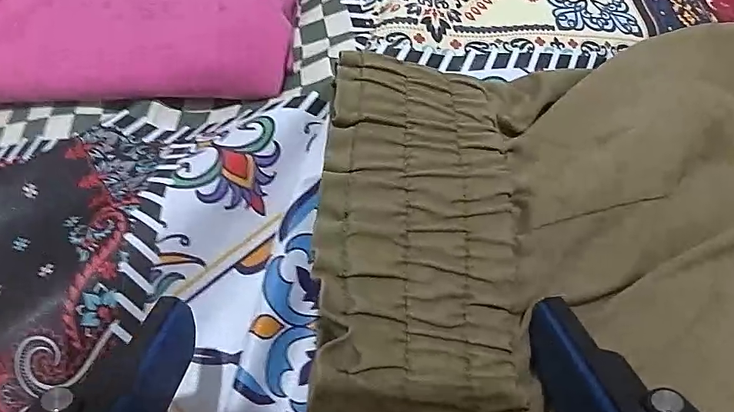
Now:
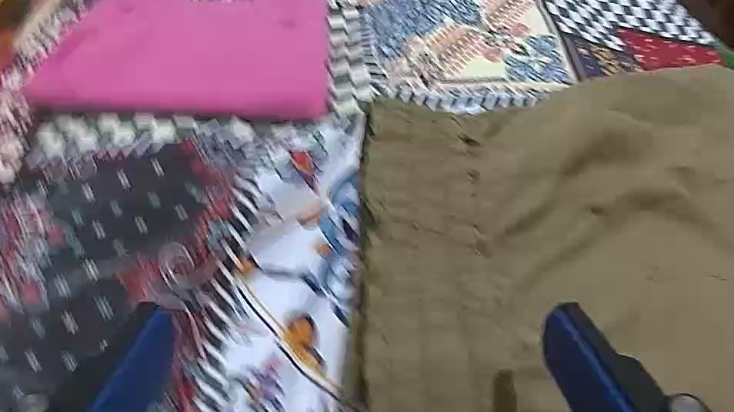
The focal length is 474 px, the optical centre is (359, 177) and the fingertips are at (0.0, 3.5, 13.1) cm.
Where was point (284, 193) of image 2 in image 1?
[204, 221]
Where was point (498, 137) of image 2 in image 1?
[554, 120]
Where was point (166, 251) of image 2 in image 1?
[23, 330]
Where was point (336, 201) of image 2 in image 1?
[286, 234]
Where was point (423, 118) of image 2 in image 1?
[424, 85]
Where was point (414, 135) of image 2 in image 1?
[408, 116]
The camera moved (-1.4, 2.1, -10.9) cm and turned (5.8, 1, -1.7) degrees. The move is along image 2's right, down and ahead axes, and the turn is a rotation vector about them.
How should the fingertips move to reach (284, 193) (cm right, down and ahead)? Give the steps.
Same point in image 1: (204, 221)
Lens distortion: small
Without the rotation = (204, 221) rotated by (-5.8, -1, 1.7) degrees = (191, 266)
Parallax in x = 191 - 284 = -93 px
Pixels from centre = 191 - 359 = -168 px
Depth = (focal length * move right - pixels from centre * move ahead) / parallax = (474 * (-1.4) - (-168) * (-10.9)) / (-93) = (-663.6 - 1831.2) / (-93) = -2494.8 / (-93) = 26.8 cm
Right of the camera = (x - centre x) * depth / focal length = (284 - 359) * 26.8 / 474 = -4.2 cm
Down from the camera = (y - centre y) * depth / focal length = (193 - 177) * 26.8 / 474 = 0.9 cm
Offset = (right, down, depth) - fingertips = (-4.2, 0.9, 26.8) - (0.0, 3.5, 13.1) = (-4.2, -2.6, 13.7) cm
Would closing now pinch that exact spot? no
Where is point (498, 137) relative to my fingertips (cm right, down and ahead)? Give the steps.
Same point in image 1: (554, 120)
Lens distortion: too large to triangulate
Depth: about 26.2 cm
Right of the camera: about 7.9 cm
Down from the camera: about -2.3 cm
Offset = (right, down, depth) - fingertips = (7.9, -2.3, 26.2) - (0.0, 3.5, 13.1) = (7.9, -5.8, 13.1) cm
Would closing now pinch that exact spot? no
